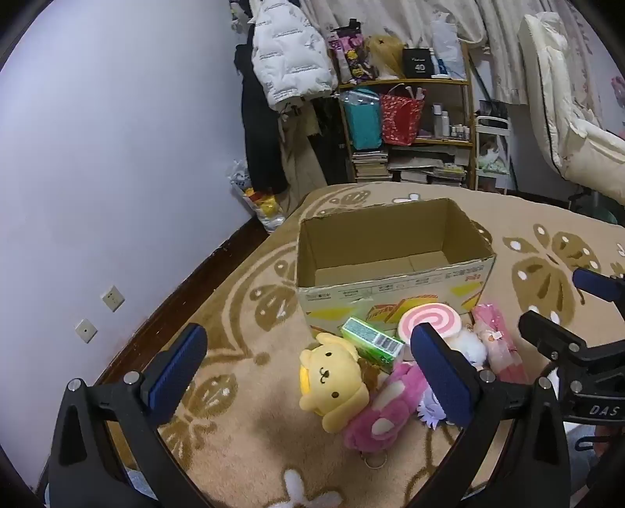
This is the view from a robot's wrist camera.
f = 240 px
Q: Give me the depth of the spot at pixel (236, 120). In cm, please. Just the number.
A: 118.8
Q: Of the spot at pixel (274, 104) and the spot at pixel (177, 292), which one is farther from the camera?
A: spot at pixel (177, 292)
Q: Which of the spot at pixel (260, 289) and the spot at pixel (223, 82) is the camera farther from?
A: spot at pixel (223, 82)
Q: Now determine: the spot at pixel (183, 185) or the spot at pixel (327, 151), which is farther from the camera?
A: spot at pixel (327, 151)
